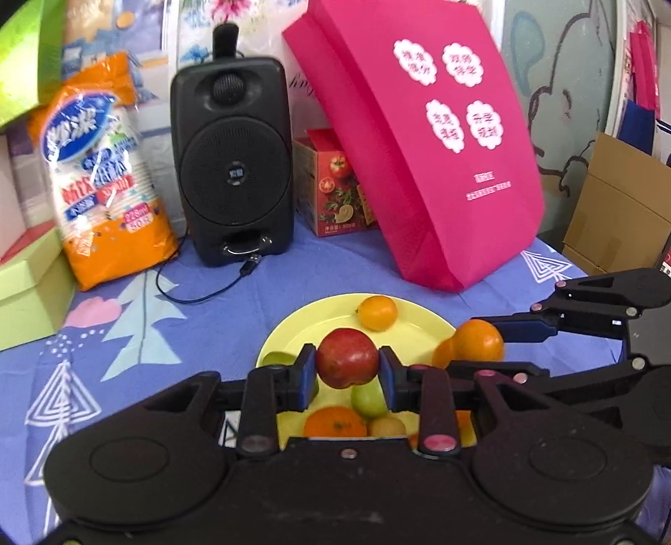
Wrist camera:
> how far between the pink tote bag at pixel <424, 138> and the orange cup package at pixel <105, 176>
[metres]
0.36 m
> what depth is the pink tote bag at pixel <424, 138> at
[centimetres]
30 cm
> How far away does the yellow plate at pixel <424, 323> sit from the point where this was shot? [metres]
0.29 m
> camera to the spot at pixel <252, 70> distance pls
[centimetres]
25 cm
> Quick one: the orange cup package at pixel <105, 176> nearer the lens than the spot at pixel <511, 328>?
no
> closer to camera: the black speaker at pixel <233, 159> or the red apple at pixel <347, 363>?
the red apple
